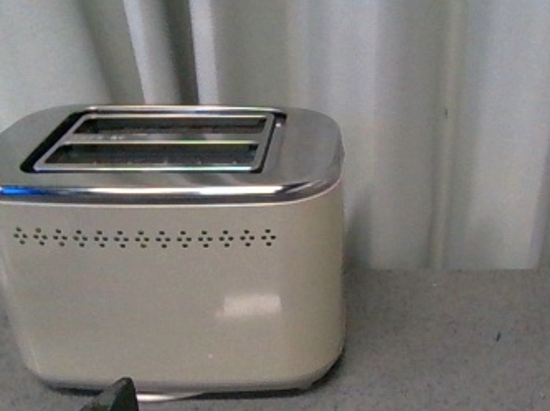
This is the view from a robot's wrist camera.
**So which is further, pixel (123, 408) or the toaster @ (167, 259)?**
The toaster @ (167, 259).

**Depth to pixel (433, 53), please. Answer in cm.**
57 cm.

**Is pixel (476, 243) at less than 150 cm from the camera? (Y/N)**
Y.

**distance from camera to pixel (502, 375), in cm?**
50 cm.

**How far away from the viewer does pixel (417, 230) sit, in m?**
0.65 m.

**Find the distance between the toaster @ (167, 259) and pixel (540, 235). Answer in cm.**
37 cm.

